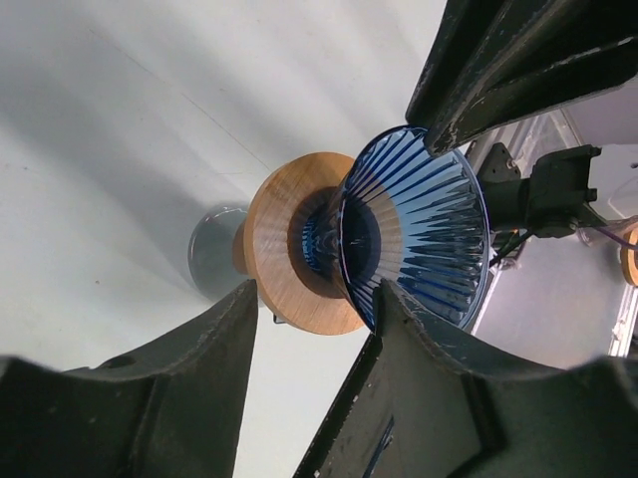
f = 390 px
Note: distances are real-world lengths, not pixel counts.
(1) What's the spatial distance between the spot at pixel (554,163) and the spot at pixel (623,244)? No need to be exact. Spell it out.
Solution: Forty-four centimetres
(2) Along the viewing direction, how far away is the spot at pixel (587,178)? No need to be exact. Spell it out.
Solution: Thirty-nine centimetres
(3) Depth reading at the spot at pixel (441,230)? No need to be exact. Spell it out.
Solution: Twenty centimetres
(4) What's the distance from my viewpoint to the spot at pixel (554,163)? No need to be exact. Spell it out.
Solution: Forty-two centimetres
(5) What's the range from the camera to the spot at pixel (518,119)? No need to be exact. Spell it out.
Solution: Sixteen centimetres
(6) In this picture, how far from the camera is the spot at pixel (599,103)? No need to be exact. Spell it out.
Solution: Sixty-four centimetres
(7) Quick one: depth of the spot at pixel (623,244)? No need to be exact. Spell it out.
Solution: Seventy-two centimetres
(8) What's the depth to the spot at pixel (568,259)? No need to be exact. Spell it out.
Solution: Sixty-six centimetres
